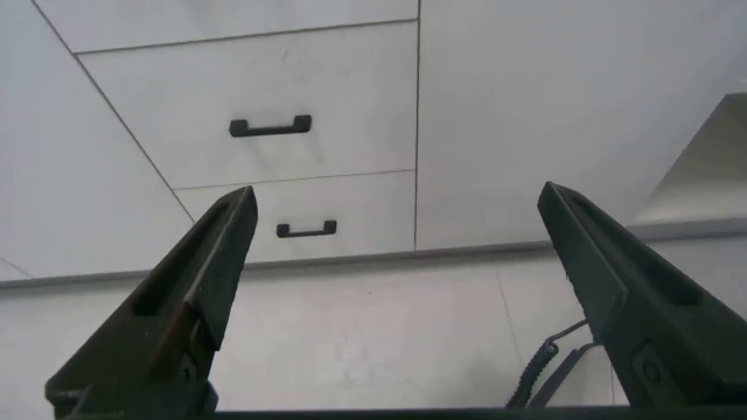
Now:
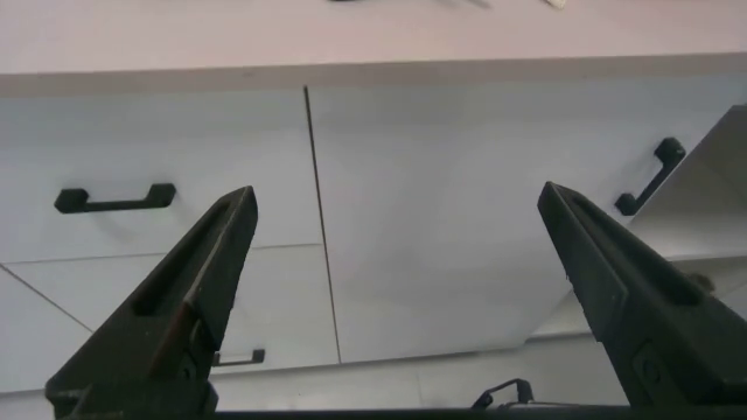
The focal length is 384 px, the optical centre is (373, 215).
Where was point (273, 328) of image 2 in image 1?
[350, 179]
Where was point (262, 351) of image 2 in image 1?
[333, 223]
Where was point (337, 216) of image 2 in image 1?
out of view
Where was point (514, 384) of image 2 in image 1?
hidden
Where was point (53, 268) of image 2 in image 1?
[129, 58]
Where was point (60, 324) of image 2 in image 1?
[134, 161]
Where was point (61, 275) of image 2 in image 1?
[137, 72]
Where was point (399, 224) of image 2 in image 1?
out of view
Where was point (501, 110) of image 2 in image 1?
out of view
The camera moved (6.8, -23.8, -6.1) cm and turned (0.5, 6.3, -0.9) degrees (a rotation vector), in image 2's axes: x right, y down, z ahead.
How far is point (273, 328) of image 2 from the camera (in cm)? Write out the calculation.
In image 1: (350, 179)
Lens distortion: small
Corrected for the turn = (350, 179) rotated by (-0.5, -6.3, 0.9) degrees = (308, 181)
Shift in y = 181 - 328 = -147 px
Pixels from centre = 181 - 215 = -34 px
Depth = (focal length * move down - pixels from centre * move ahead) / shift = (384 * (-23.8) - (-34) * (-6.1)) / (-147) = (-9139.2 - 207.4) / (-147) = -9346.6 / (-147) = 63.6 cm
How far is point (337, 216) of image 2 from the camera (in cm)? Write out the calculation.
In image 1: out of view, so can't triangulate
Depth by eye: about 42.0 cm
